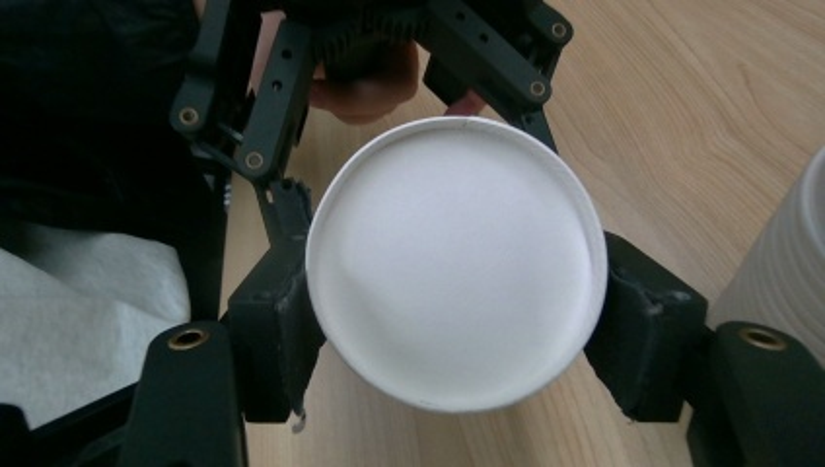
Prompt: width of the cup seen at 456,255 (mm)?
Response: 53

